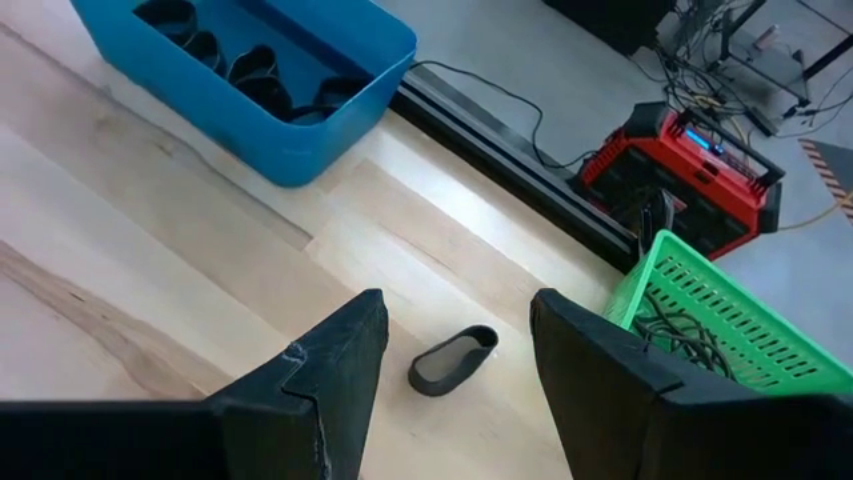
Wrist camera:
To place the green basket seen at <783, 366> at the smooth blue basket seen at <333, 38>, would a person move it down or up in the picture?
=> Up.
Would moving the gripper left take it toward the smooth blue basket seen at <333, 38>?
=> Yes.
Would the green basket seen at <783, 366> be to the left of the fingers in this picture?
=> No.
